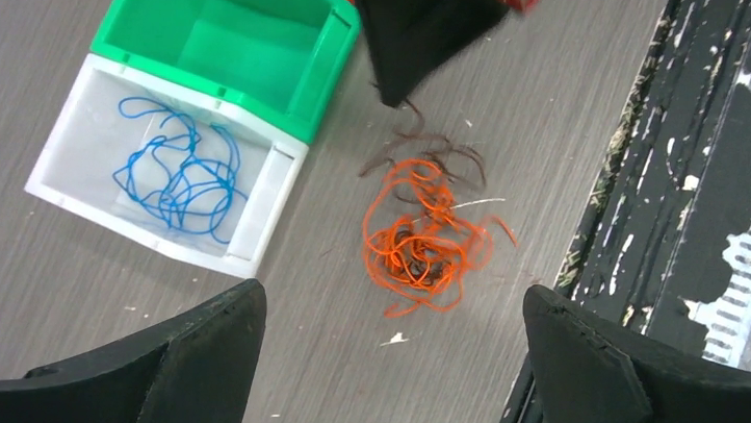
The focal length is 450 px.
Prompt: To push the green bin at x=249, y=42 out of the shot without it ever being centred, should the camera turn right or left?
Response: Right

Prompt: Is the green bin at x=249, y=42 closer to the right or left edge of the photo?
Response: Left

